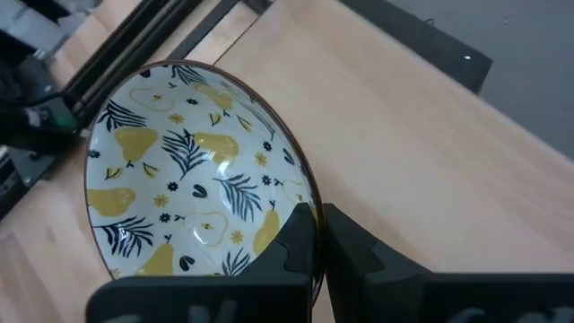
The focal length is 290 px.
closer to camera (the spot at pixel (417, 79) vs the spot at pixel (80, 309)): the spot at pixel (417, 79)
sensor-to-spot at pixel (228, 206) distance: 5.9 inches
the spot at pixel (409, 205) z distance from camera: 6.5 inches
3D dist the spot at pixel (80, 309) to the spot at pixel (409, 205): 17.8 inches
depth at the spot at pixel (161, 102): 5.4 inches
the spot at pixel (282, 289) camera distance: 1.4 inches
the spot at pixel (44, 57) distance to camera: 20.3 inches
